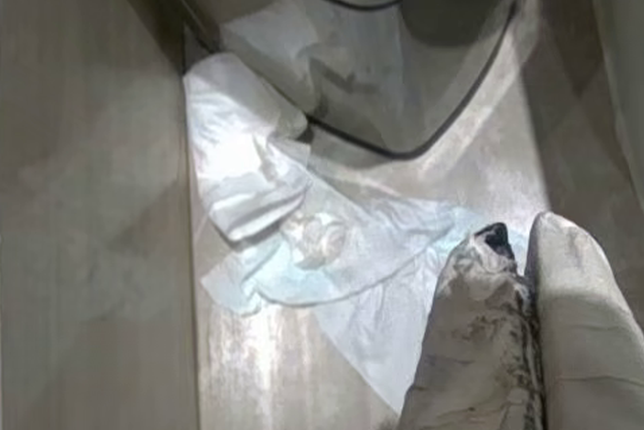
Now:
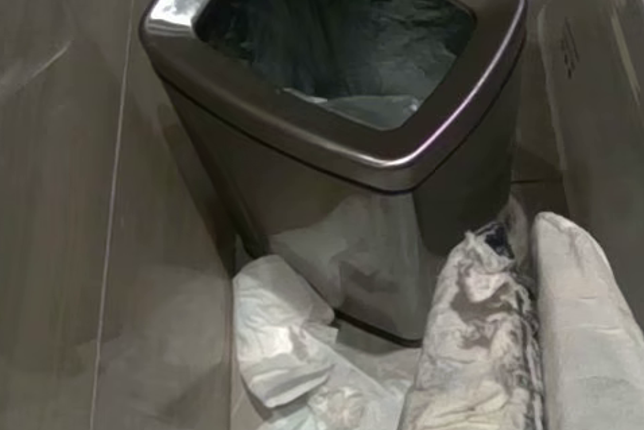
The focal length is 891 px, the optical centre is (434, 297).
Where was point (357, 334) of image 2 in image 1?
[335, 145]
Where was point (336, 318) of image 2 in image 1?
[308, 126]
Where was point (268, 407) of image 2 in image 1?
[234, 239]
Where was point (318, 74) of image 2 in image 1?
out of view
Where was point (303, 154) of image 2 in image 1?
out of view
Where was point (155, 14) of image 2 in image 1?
out of view
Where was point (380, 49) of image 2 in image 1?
out of view
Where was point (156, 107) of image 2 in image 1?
out of view
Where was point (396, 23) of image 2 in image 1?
out of view
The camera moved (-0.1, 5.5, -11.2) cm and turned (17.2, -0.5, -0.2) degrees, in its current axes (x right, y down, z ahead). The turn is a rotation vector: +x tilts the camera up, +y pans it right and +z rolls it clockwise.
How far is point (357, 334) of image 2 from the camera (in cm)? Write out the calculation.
Match in image 1: (335, 145)
Lens distortion: small
With the camera's turn undone = (335, 145) rotated by (-17.2, 0.5, 0.2) degrees = (344, 414)
Parallax in y = 414 − 334 = 80 px
Pixels from centre = 414 − 297 = 117 px
Depth = (focal length × move down − pixels from centre × move ahead) ÷ parallax = (891 × 5.5 − 117 × (-11.2)) ÷ 80 = (4900.5 − (-1310.4)) ÷ 80 = 6210.9 ÷ 80 = 77.6 cm
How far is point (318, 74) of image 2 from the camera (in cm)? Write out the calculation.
Match in image 1: out of view, so can't triangulate
Estimated depth ≈ 69.4 cm
